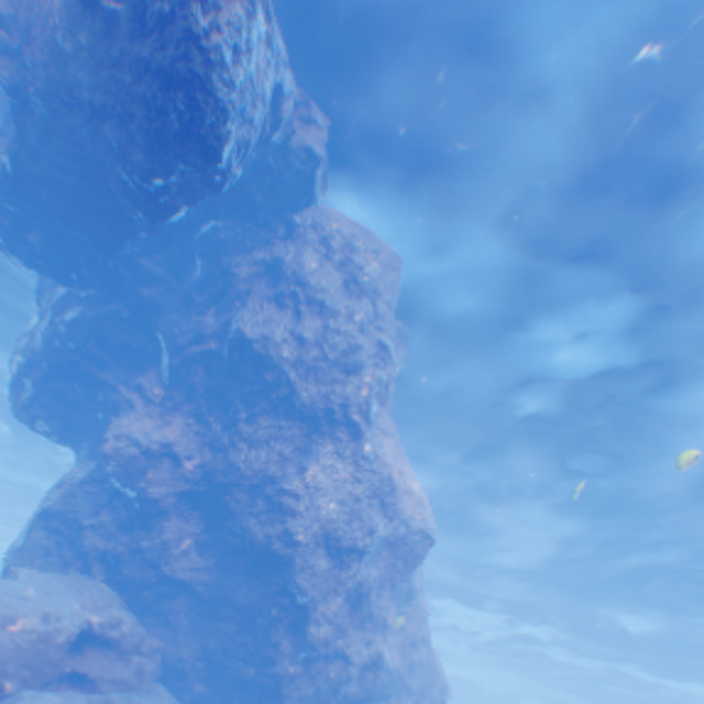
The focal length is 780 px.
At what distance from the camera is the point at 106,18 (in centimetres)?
883

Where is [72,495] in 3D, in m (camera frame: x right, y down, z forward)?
(-5.17, 2.64, 13.63)

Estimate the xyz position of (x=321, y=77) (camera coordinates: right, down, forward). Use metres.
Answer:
(-0.56, -3.89, 12.50)

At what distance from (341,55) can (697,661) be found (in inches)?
1095

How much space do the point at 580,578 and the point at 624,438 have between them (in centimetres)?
968

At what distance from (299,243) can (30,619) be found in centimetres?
742

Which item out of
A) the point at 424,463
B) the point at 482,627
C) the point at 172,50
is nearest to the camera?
the point at 172,50

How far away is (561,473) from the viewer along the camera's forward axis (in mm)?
20669

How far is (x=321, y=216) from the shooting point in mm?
13650

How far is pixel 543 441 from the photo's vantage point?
19.6 meters

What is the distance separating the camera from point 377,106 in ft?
41.7

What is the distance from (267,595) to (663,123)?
8.88 m

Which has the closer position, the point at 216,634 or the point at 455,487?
the point at 216,634

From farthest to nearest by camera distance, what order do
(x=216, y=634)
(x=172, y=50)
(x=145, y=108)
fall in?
(x=216, y=634), (x=145, y=108), (x=172, y=50)

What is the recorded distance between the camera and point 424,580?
31065 mm

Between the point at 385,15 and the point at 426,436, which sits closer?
the point at 385,15

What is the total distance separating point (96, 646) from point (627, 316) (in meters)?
11.0

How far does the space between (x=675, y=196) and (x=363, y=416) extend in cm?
559

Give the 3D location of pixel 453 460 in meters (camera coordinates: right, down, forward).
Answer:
(2.66, 3.11, 21.63)

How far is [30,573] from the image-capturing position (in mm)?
12222

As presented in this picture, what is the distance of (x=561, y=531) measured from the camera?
77.7 feet

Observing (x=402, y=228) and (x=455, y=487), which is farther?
(x=455, y=487)

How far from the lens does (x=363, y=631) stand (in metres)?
13.4
